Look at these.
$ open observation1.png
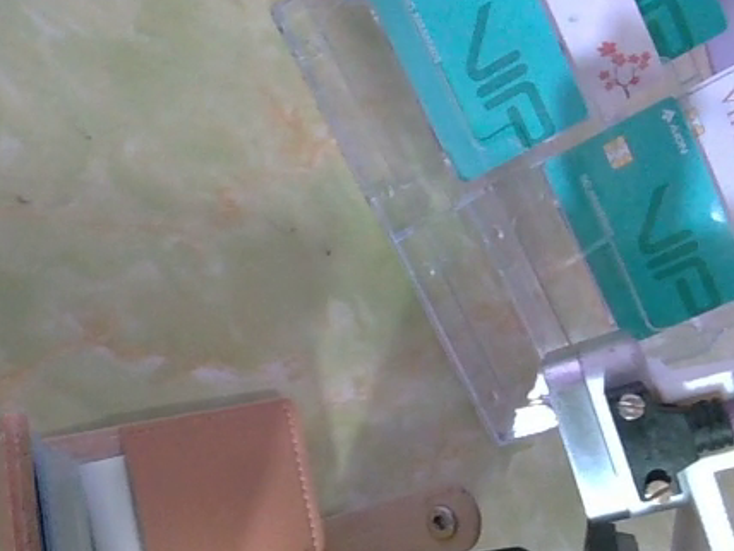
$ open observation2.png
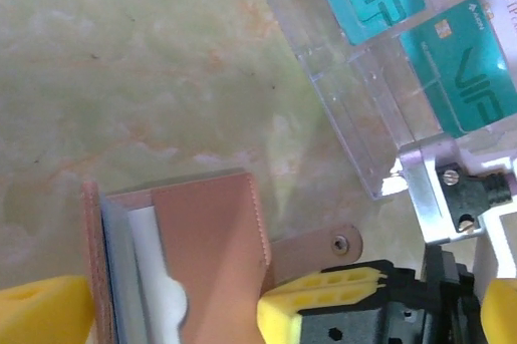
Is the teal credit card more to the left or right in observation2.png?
right
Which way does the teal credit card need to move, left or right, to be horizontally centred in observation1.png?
left
